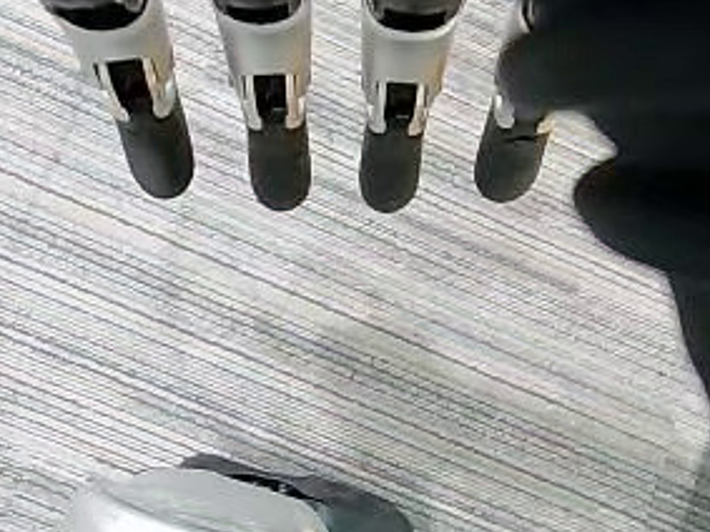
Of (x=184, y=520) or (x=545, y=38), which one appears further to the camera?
(x=184, y=520)

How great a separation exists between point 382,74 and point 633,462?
0.528 metres

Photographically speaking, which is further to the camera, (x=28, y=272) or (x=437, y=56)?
(x=28, y=272)

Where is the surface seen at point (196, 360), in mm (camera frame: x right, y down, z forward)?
(-121, 73, 575)

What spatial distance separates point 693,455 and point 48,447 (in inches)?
19.88

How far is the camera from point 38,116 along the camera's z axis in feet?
1.958

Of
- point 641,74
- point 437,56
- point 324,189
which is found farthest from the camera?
point 324,189

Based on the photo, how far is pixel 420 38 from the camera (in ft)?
0.501

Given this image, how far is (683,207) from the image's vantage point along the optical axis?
0.180ft

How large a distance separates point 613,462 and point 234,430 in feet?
0.995

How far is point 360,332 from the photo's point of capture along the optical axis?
0.595 m

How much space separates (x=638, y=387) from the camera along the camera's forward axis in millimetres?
615

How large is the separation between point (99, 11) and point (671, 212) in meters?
0.108

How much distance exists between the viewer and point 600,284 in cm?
62.9

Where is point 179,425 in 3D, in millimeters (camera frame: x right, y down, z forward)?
(-132, 121, 563)

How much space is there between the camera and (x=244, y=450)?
1.856ft

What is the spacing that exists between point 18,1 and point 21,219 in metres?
0.176

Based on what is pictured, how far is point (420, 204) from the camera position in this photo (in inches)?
24.52

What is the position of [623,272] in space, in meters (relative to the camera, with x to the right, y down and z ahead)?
(0.224, 0.006, 0.634)

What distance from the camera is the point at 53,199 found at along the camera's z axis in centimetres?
58.6

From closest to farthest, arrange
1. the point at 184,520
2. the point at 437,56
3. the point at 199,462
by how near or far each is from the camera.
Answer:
1. the point at 437,56
2. the point at 184,520
3. the point at 199,462

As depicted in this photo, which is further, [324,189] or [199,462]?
[324,189]

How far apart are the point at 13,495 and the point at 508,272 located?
41.3 cm
